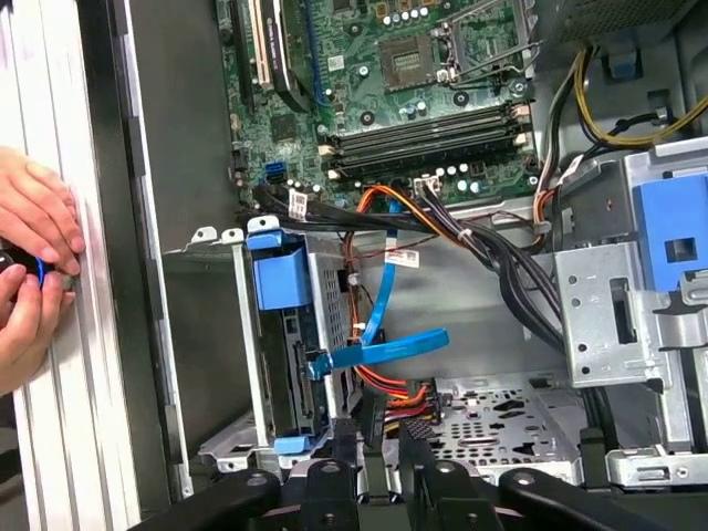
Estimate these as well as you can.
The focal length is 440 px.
The 3D distance between the spot at pixel column 487, row 344 and the disk seen at column 278, row 282 comes to eight inches.
The scene depth at the disk seen at column 278, row 282 is nine inches.
Looking at the spot at pixel column 583, row 58 and the spot at pixel column 210, row 497, the one further back is the spot at pixel column 583, row 58.
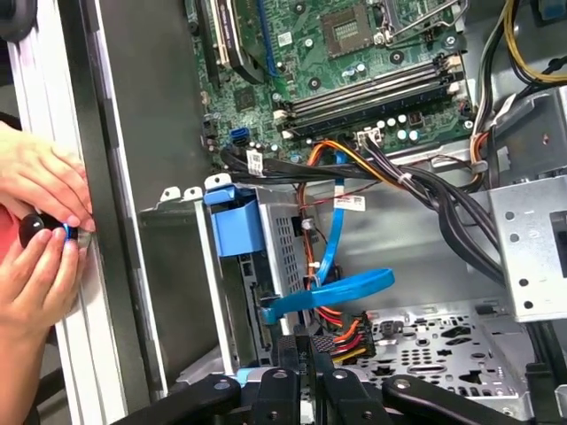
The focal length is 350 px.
The 3D distance between the spot at pixel column 191, row 350 and the disk seen at column 235, row 221 comes to five inches.
The scene depth at the spot at pixel column 191, row 350 is ten inches.
Looking at the spot at pixel column 461, row 15 and the disk seen at column 235, row 221, the one further back is the spot at pixel column 461, row 15.
